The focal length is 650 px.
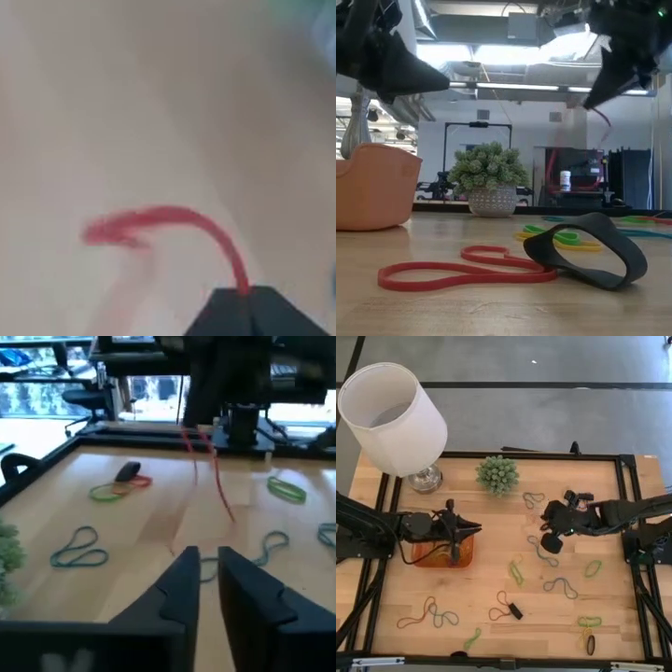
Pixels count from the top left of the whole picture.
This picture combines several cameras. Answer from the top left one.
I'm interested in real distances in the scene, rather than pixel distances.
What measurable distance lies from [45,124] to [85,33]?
5.9 centimetres

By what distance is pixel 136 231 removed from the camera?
0.953 feet

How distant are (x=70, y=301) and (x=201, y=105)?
0.12 m

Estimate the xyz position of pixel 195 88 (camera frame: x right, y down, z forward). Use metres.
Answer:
(0.013, -0.039, 0.332)

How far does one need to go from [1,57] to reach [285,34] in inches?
5.86

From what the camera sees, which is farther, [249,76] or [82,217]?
[249,76]

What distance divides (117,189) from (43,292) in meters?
0.06

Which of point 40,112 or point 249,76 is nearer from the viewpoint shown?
point 40,112

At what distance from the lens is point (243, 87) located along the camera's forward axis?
0.34 m

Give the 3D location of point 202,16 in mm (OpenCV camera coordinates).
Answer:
(19, -80, 356)

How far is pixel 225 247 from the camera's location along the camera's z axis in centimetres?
29.1

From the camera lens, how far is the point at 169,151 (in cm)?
31.3

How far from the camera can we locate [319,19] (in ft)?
1.02

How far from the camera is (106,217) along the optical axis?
11.51 inches

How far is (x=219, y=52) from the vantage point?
0.35 meters

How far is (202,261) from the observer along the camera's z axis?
28.7 cm
